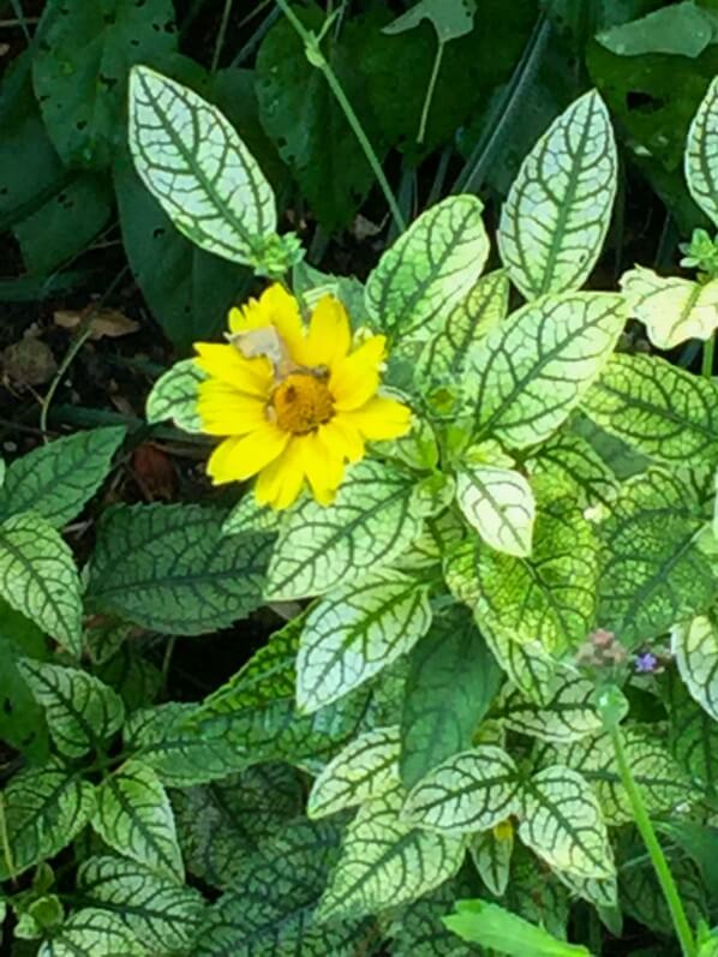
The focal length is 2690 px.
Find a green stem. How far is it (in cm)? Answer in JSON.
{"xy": [430, 93], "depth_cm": 102.6}
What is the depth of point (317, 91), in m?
1.047
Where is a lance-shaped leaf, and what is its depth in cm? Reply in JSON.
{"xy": [561, 203], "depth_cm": 80.9}
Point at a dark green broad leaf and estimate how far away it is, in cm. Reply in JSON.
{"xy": [174, 569], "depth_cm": 95.4}
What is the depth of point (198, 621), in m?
0.945
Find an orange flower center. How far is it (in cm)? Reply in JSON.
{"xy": [301, 402], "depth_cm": 74.3}
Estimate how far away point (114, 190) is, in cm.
110.5
